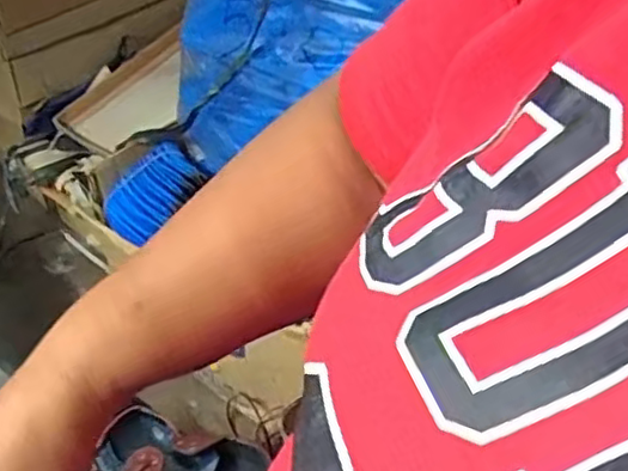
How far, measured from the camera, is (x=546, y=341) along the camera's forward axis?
18.3 centimetres

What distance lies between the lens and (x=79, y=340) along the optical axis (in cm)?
33.5

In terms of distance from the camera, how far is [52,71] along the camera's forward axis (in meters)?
1.035

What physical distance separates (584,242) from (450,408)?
0.051 meters

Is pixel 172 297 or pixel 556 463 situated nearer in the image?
pixel 556 463

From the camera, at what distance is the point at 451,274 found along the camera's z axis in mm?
208

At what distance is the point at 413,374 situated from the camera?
0.201 m

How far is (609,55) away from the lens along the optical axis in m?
0.188

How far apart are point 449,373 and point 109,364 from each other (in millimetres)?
192

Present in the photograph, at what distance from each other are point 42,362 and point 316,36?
1.539 ft

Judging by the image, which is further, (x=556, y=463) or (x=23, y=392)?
(x=23, y=392)

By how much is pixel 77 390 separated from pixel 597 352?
0.233 m

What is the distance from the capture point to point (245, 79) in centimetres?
77.5

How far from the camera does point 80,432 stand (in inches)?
12.85

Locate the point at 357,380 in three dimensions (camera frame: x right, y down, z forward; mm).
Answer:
(12, 42, 216)

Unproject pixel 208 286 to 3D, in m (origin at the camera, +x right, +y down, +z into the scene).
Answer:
(-0.051, 0.025, 0.353)

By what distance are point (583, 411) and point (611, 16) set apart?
9.3 cm

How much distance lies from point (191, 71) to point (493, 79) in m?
0.649

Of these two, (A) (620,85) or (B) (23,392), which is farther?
(B) (23,392)

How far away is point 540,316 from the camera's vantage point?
0.186 m

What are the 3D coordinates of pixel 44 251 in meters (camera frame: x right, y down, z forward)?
(-0.407, 0.025, 1.098)
